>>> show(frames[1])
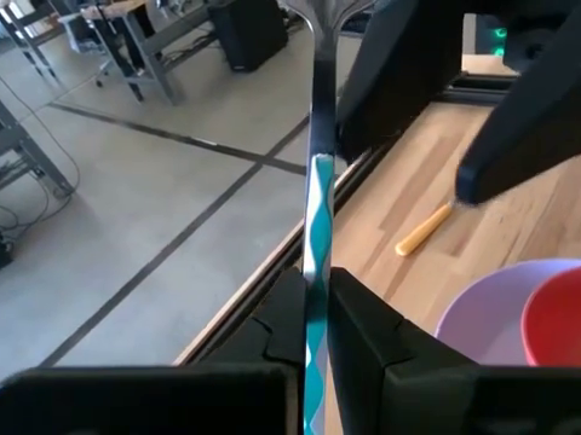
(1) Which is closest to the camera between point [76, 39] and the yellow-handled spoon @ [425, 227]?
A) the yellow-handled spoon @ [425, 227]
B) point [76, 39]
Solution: A)
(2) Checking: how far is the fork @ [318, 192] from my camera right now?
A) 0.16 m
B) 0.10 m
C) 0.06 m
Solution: B)
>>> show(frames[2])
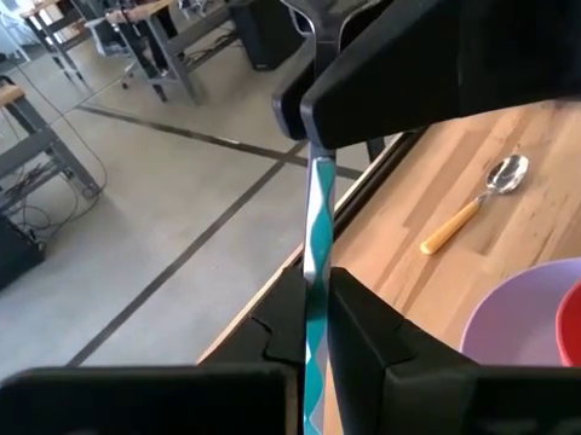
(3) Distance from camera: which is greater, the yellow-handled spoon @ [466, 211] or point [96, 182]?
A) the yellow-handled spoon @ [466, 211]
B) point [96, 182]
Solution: B)
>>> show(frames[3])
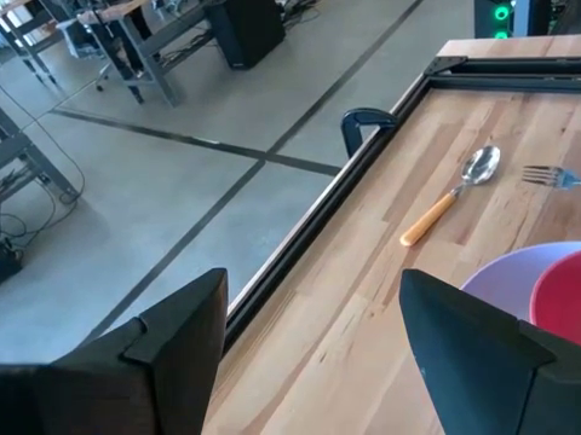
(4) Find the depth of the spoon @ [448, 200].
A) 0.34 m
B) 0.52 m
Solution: B)
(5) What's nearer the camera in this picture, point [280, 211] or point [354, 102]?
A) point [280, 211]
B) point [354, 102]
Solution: A)
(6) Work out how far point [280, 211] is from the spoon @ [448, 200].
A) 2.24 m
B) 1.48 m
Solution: B)
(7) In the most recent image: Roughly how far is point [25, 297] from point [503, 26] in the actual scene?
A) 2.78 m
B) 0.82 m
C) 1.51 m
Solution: A)
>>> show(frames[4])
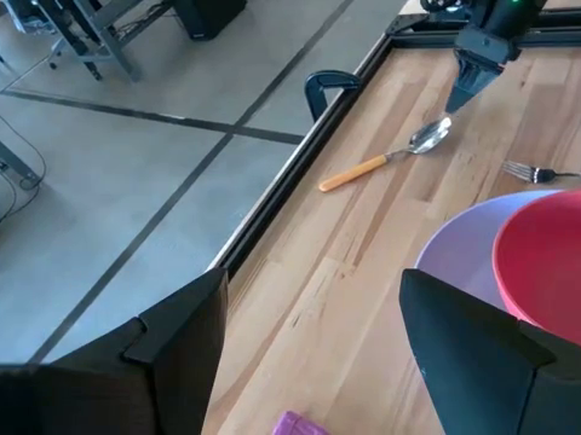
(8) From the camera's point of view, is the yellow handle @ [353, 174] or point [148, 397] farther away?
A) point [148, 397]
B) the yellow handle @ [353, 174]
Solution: B)
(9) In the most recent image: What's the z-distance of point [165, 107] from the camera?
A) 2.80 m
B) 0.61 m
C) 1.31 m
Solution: A)
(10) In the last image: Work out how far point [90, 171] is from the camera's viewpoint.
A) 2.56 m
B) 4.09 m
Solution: A)
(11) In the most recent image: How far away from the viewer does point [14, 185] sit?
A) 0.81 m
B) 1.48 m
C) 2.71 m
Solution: C)
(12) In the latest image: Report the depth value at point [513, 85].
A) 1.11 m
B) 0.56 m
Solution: B)
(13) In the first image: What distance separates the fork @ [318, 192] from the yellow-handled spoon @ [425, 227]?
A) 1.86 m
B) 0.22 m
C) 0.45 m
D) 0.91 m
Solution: C)
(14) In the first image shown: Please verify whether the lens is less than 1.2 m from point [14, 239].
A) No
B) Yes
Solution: A)
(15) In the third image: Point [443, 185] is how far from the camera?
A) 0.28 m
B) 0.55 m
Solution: B)
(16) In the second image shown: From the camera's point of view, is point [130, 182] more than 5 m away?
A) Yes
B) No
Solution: B)
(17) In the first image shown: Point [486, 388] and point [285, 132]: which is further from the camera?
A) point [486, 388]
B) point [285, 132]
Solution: B)
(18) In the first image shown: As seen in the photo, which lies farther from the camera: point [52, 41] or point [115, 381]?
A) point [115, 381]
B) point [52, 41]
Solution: B)
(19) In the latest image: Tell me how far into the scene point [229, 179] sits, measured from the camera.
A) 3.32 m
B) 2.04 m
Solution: B)
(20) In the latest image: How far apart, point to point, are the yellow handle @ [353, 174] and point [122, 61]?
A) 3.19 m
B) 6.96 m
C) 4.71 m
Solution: A)
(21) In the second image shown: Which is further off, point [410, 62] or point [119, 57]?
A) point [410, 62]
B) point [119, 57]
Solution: B)
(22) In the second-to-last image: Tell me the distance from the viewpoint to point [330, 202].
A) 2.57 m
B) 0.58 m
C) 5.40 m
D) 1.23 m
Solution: B)
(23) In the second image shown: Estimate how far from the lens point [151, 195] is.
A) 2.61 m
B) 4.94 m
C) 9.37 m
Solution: A)
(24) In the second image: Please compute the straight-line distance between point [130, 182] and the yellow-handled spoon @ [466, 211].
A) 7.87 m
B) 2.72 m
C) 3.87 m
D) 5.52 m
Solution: B)
